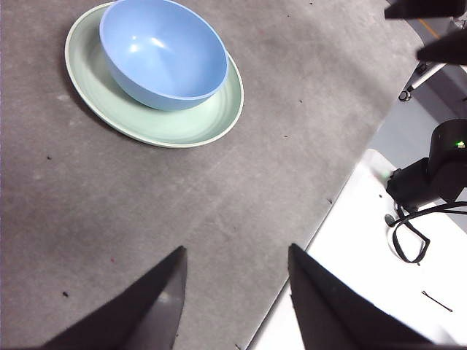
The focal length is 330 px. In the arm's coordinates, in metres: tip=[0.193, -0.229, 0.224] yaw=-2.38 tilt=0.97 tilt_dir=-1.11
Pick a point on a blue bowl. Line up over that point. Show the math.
Blue bowl: pixel (166, 56)
Where the gripper would land: (146, 326)
Error right in the image ~ -0.024 m, after correcting for the viewing angle (in raw pixels, the point is right of the landing spot)
Error up in the image ~ 0.299 m
Image right, in the arm's axes = (cos(yaw), sin(yaw)) = (cos(-2.38), sin(-2.38)) = (-0.724, -0.690)
Image up, in the arm's axes = (-sin(yaw), cos(yaw)) = (0.690, -0.724)
Move = error right * image right + error up * image up = -0.024 * (-0.724, -0.690) + 0.299 * (0.690, -0.724) = (0.224, -0.200) m
Goal = tip + move = (0.193, -0.229) + (0.224, -0.200) = (0.417, -0.429) m
Length of the move = sqrt(0.224**2 + (-0.200)**2) = 0.300 m
Lined up before the move (within 0.02 m)? 0.300 >= 0.02, so no
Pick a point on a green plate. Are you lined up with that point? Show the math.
Green plate: pixel (198, 125)
Where the gripper would land: (146, 326)
Error right in the image ~ 0.027 m
Error up in the image ~ 0.218 m
Image right, in the arm's axes = (cos(yaw), sin(yaw)) = (cos(-2.38), sin(-2.38)) = (-0.724, -0.690)
Image up, in the arm's axes = (-sin(yaw), cos(yaw)) = (0.690, -0.724)
Move = error right * image right + error up * image up = 0.027 * (-0.724, -0.690) + 0.218 * (0.690, -0.724) = (0.131, -0.176) m
Goal = tip + move = (0.193, -0.229) + (0.131, -0.176) = (0.324, -0.405) m
Length of the move = sqrt(0.131**2 + (-0.176)**2) = 0.219 m
Lined up (within 0.02 m)? 0.219 >= 0.02, so no
